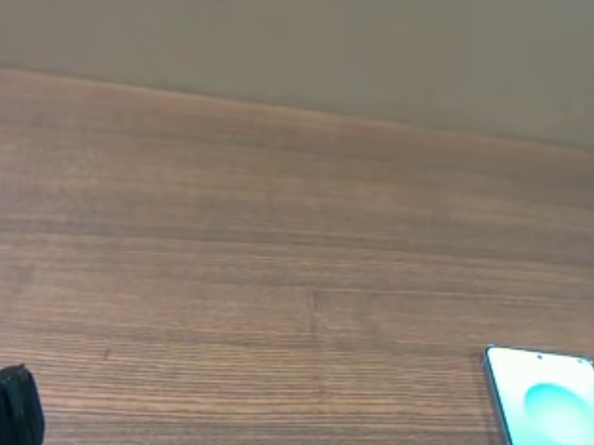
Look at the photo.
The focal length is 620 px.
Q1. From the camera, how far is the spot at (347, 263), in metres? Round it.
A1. About 0.42 metres

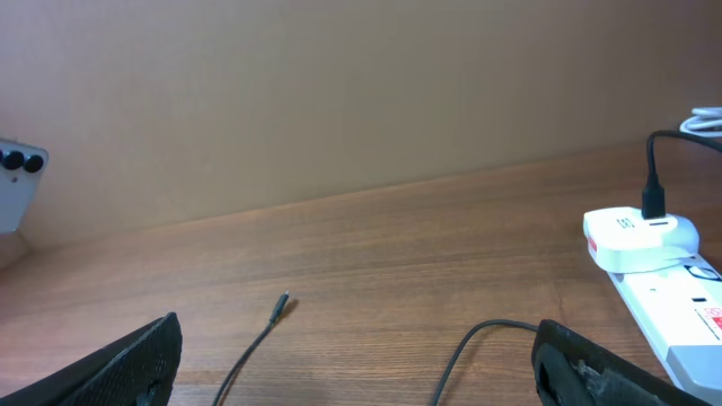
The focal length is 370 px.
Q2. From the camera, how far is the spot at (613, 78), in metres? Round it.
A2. About 0.50 metres

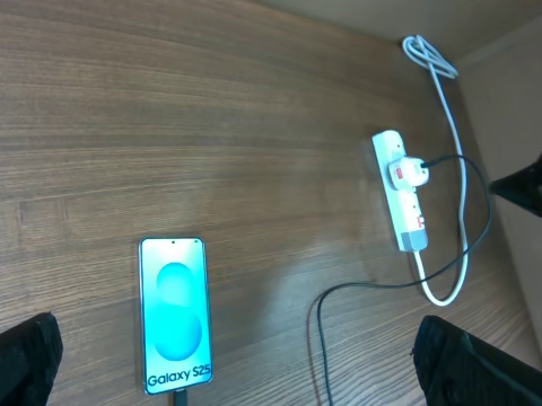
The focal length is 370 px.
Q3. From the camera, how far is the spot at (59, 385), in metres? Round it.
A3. About 0.29 metres

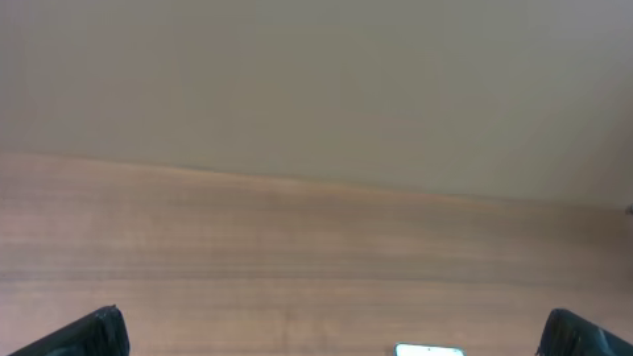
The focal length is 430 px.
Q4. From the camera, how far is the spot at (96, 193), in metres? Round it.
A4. About 0.55 metres

